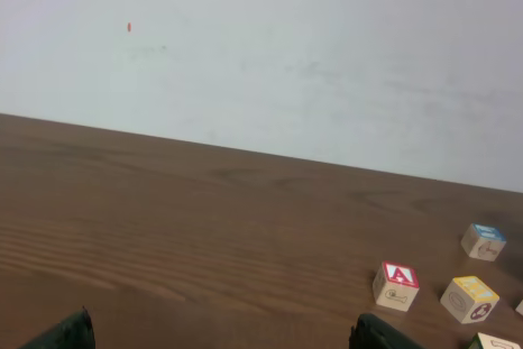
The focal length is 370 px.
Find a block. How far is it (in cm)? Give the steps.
Position in the image: (469, 299)
Endpoints: (454, 315), (482, 283)
Size in pixels = sqrt((482 - 454)**2 + (315 - 283)**2) = 43 px
Physical size ~ 3.9 cm
Depth = focal length * physical size / size in pixels = 370 * 3.9 / 43 = 33.6 cm
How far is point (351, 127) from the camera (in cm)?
57.1
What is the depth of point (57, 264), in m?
0.338
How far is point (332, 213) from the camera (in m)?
0.471
